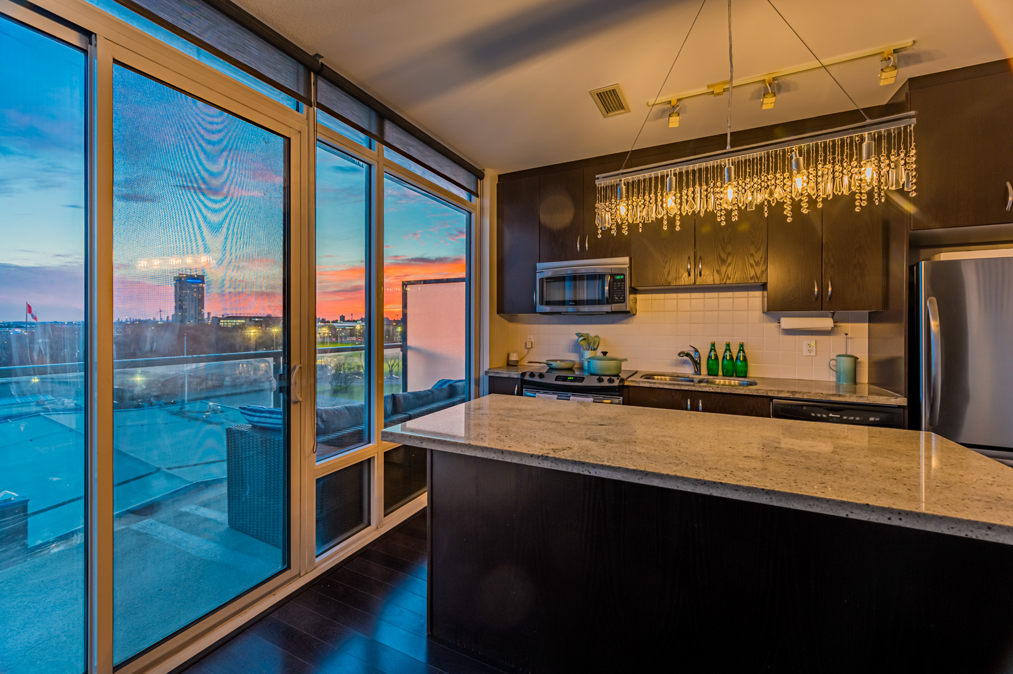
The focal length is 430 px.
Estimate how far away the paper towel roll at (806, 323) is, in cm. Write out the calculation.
Edge pixels: (780, 323), (833, 324)
Real size ≈ 38.4 cm
Size in the image = sqrt((833 - 780)^2 + (324 - 323)^2) = 53 px
Depth = focal length * real size / size in the image = 430 * 38.4 / 53 = 311.5 cm
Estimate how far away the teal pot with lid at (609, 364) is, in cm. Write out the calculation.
Edge pixels: (587, 358), (627, 360)
Real size ≈ 30.5 cm
Size in the image = sqrt((627 - 587)^2 + (360 - 358)^2) = 40 px
Depth = focal length * real size / size in the image = 430 * 30.5 / 40 = 327.9 cm
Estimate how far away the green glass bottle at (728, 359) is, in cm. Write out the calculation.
Edge pixels: (728, 342), (728, 376)
Real size ≈ 26.3 cm
Size in the image = 376 - 342 = 34 px
Depth = focal length * real size / size in the image = 430 * 26.3 / 34 = 332.6 cm
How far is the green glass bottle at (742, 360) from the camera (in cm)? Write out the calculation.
Edge pixels: (741, 342), (741, 377)
Real size ≈ 26.8 cm
Size in the image = 377 - 342 = 35 px
Depth = focal length * real size / size in the image = 430 * 26.8 / 35 = 329.3 cm
